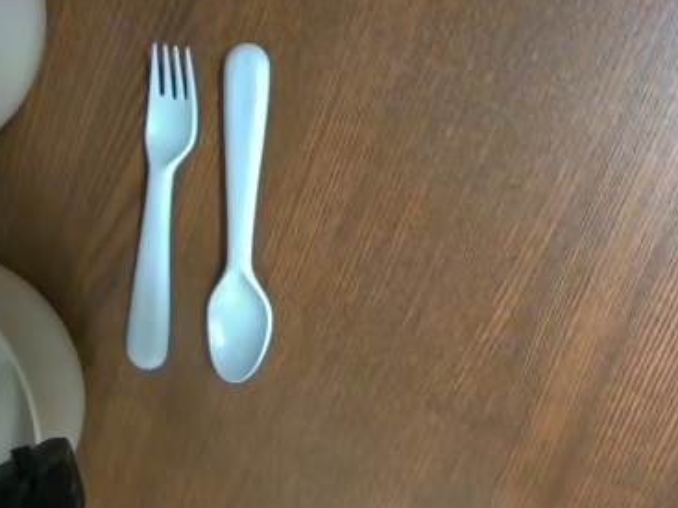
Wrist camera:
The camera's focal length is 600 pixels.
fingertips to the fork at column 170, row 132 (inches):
9.3
